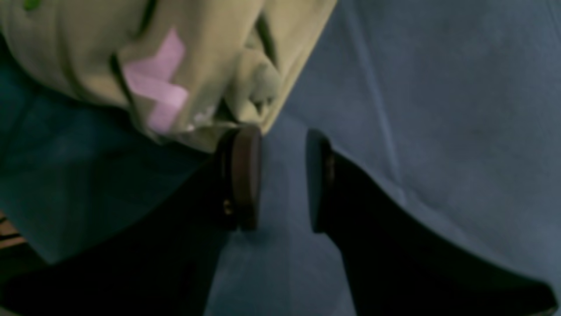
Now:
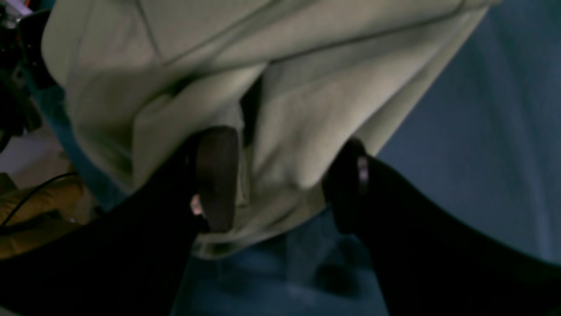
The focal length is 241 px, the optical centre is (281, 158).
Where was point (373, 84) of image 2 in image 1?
[294, 31]
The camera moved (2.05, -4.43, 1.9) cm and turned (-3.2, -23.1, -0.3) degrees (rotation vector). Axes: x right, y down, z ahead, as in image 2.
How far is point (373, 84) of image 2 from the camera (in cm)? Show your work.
Same point in image 1: (294, 31)
Lens distortion: small
Without the rotation = (294, 31) rotated by (3.2, 23.1, 0.3) degrees = (403, -3)
Shift in y = -3 − 84 = -87 px
Pixels from centre = -3 − 158 = -161 px
Depth = (focal length × move down − pixels from centre × move ahead) ÷ shift = (241 × (-4.43) − (-161) × 1.9) ÷ (-87) = (-1067.63 − (-305.9)) ÷ (-87) = -761.73 ÷ (-87) = 8.8 cm
